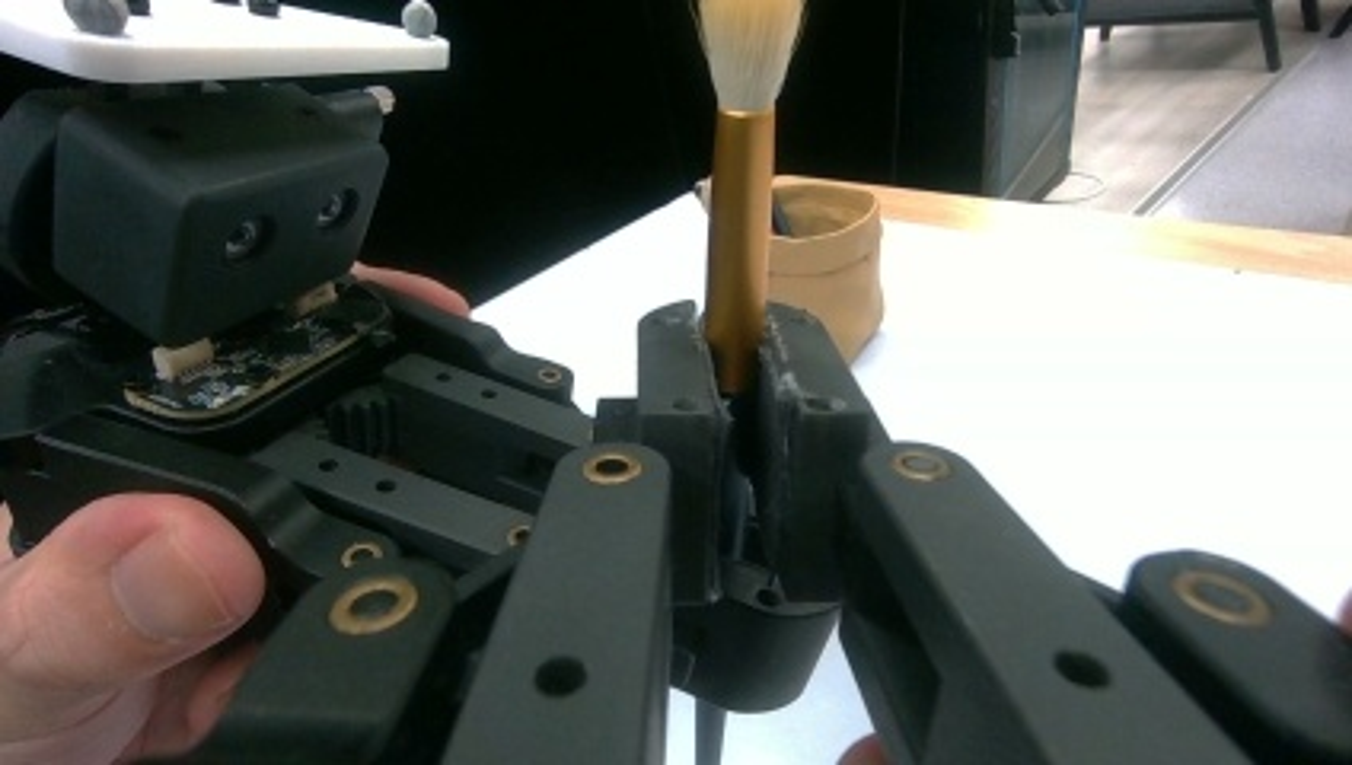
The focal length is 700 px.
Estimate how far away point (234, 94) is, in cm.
10.7
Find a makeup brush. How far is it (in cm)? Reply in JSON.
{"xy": [738, 55], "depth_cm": 8.4}
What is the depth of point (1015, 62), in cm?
146.1
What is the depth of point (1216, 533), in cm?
23.5
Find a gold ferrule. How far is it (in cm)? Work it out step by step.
Position in the image: (744, 135)
Endpoints: (730, 393), (745, 113)
Apparent size = √((745 - 730)² + (393 - 113)²) = 280 px
Actual size ≈ 3.9 cm
Distance from the camera = focal length · actual size / apparent size = 700 · 3.9 / 280 = 9.8 cm
